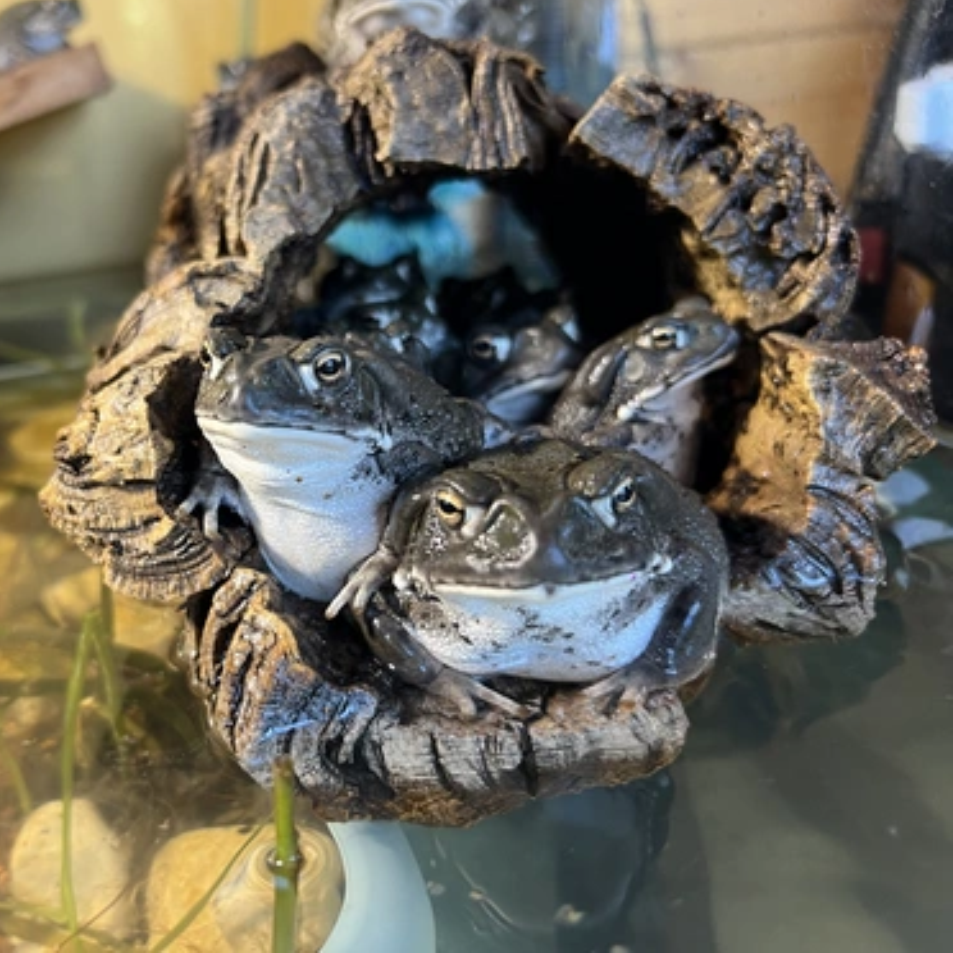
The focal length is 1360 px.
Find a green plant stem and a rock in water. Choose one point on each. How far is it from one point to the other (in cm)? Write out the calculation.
Green plant stem: at (70, 777), depth ≈ 37.1 cm
Rock in water: at (85, 867), depth ≈ 34.6 cm
Offset in the image plane ≈ 1.9 cm
Depth offset = 37.1 − 34.6 = 2.5 cm
Distance = √(offset in the image plane² + depth offset²) = √(1.9² + 2.5²) = 3.1 cm
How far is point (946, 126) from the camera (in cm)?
41.8
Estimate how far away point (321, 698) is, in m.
0.315
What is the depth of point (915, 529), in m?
0.441
